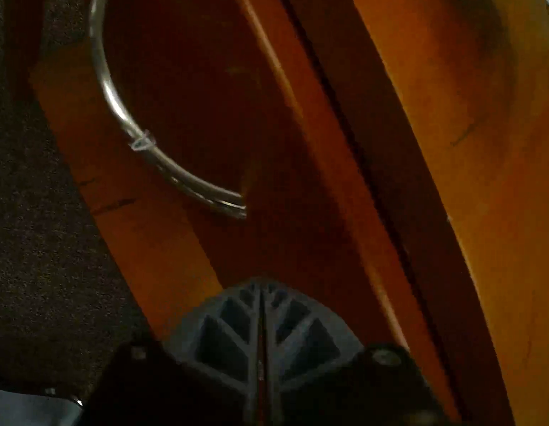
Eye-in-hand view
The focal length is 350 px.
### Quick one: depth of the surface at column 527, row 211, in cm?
12.6

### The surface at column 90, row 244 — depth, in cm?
57.7

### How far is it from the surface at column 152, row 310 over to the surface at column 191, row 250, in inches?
4.4

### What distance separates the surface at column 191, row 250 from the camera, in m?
0.579

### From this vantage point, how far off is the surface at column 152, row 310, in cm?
52.8

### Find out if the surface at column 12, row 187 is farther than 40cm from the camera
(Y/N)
Y

